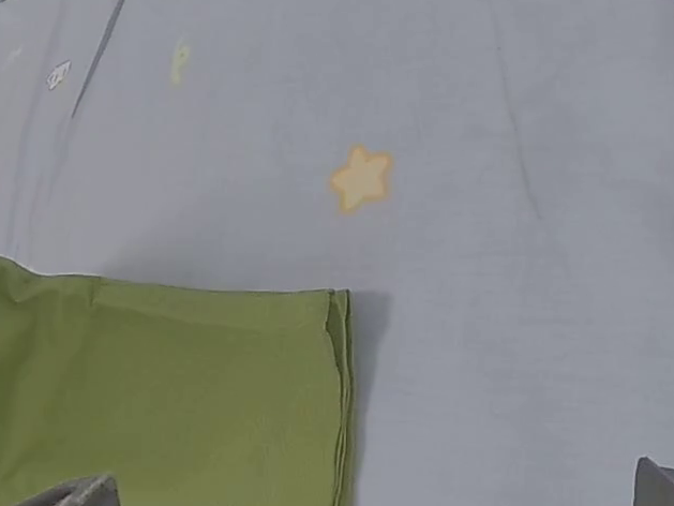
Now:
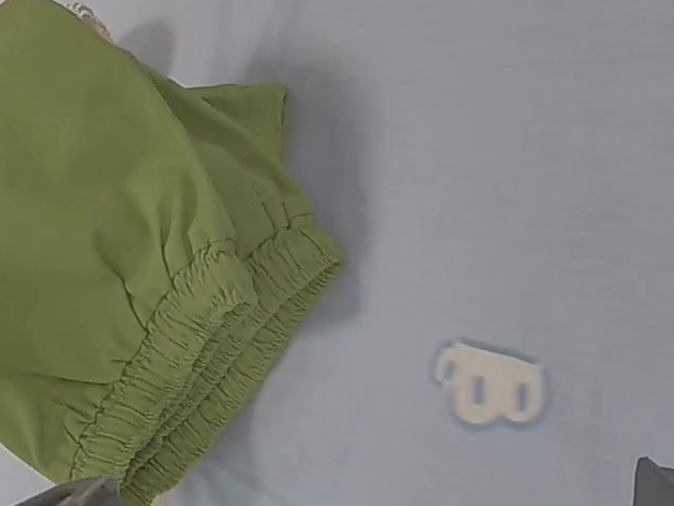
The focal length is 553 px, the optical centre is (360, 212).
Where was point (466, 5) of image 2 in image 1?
[155, 161]
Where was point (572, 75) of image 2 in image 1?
[202, 224]
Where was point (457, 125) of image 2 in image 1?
[135, 265]
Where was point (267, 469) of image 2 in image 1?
out of view
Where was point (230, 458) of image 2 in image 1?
out of view
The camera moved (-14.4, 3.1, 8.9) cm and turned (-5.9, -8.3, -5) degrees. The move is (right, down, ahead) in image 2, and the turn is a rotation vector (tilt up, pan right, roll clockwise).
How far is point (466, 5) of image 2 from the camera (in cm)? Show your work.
In image 1: (155, 161)
Lens distortion: too large to triangulate
Depth: about 29.9 cm
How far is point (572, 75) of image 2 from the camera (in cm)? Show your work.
In image 1: (202, 224)
Lens distortion: too large to triangulate
Depth: about 24.3 cm
